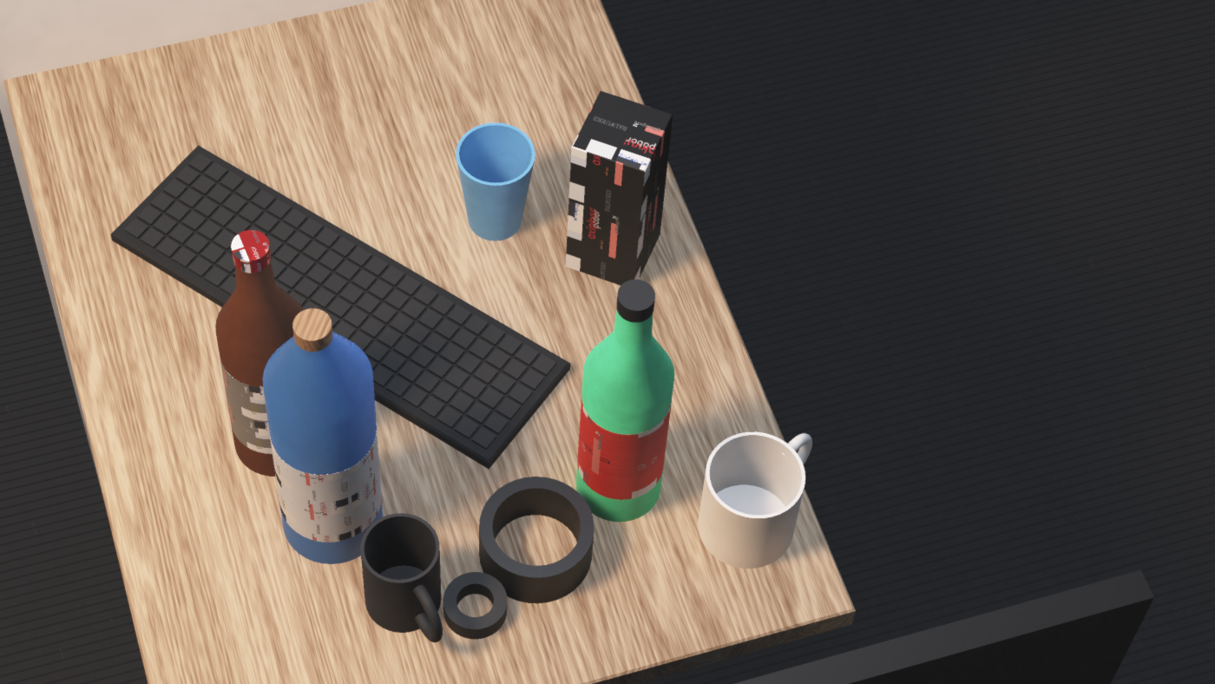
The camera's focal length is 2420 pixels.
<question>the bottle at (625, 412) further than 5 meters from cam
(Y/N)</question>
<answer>N</answer>
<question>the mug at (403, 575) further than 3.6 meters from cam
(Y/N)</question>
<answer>N</answer>
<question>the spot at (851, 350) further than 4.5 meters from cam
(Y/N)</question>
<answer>N</answer>
